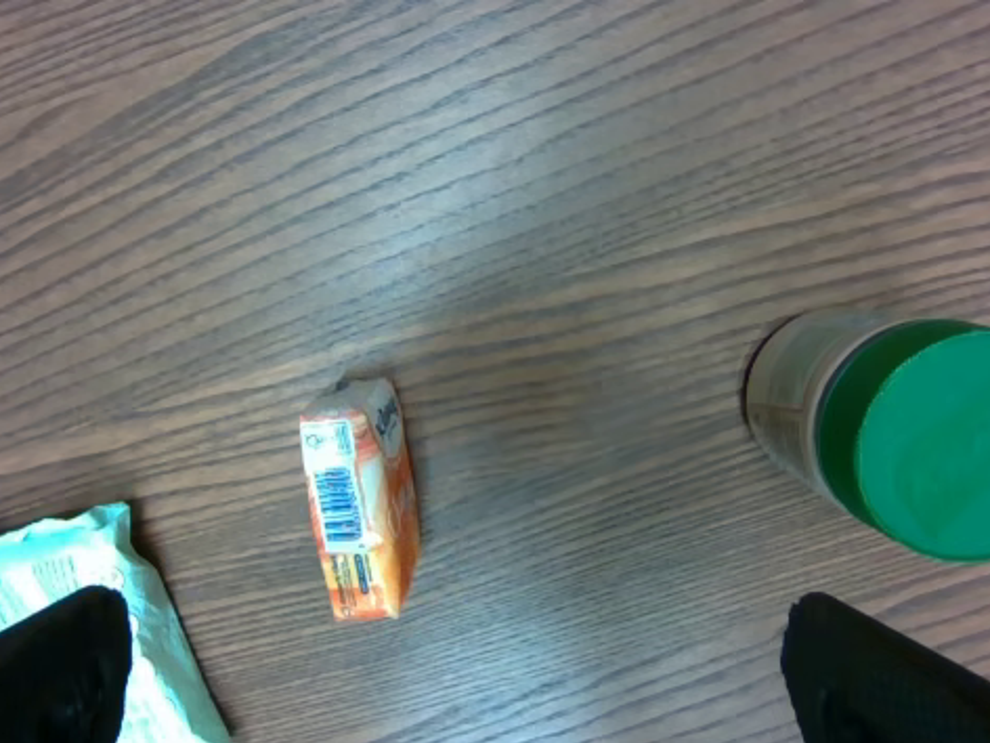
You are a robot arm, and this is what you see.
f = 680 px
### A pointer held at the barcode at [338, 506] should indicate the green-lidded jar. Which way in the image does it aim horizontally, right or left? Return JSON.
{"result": "right"}

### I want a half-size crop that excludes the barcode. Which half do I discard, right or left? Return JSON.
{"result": "left"}

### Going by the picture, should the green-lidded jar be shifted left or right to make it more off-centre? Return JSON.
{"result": "right"}

